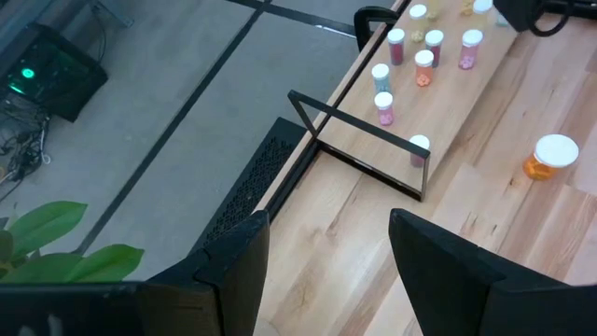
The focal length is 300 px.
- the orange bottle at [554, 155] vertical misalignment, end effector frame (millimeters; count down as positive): 57
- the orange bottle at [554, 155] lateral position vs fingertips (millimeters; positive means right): 317
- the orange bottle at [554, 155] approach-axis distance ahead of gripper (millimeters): 276
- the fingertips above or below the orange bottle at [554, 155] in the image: below
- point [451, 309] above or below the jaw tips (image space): below
